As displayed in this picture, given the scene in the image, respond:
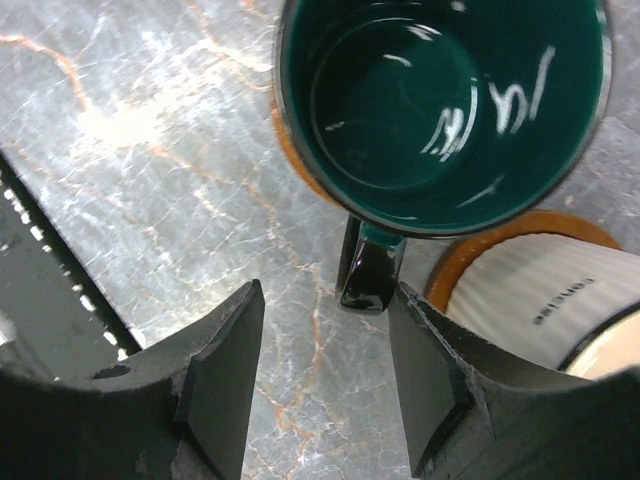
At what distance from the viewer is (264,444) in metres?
0.235

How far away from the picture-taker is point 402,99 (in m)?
0.185

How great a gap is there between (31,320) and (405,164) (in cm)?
20.0

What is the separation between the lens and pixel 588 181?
0.687 ft

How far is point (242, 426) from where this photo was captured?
0.112 meters

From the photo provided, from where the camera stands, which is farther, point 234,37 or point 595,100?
point 234,37

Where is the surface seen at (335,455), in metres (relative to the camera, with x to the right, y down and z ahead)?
(0.009, 0.119, 0.236)

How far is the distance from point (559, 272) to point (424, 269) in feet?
0.255

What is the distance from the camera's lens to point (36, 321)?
0.722 feet

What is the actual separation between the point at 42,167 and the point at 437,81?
0.186 m

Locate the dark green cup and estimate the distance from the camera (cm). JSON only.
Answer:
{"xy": [443, 99], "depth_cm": 18.1}

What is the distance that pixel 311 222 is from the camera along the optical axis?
0.212m

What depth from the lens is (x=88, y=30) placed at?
196 mm

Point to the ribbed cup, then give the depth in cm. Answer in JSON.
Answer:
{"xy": [588, 310], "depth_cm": 11.8}

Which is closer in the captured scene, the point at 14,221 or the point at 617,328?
the point at 617,328

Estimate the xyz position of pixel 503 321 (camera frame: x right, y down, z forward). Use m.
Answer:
(0.064, 0.028, 0.148)

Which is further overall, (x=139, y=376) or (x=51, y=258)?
(x=51, y=258)

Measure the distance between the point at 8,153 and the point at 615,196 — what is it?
295 mm

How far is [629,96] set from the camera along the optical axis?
20.2 cm
